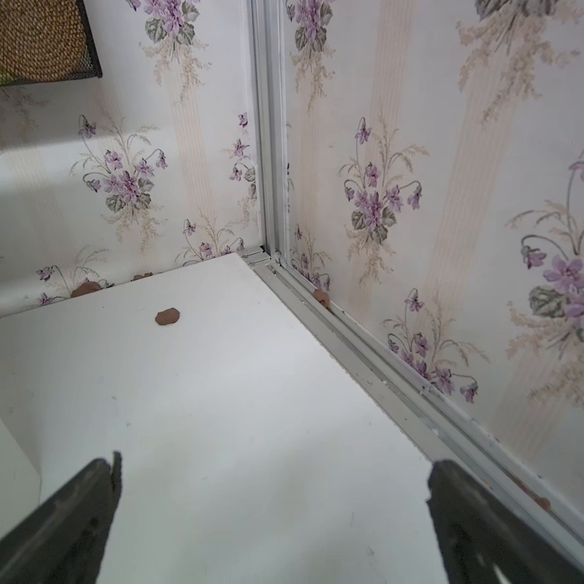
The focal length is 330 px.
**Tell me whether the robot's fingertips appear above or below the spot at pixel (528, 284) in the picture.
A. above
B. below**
B

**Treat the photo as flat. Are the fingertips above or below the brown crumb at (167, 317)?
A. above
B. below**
B

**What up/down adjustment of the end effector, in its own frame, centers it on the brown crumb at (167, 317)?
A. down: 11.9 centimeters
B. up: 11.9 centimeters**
A

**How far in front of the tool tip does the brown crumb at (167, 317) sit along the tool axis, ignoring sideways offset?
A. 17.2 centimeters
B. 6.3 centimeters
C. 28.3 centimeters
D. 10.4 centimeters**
C

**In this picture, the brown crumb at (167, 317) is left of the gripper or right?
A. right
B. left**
B

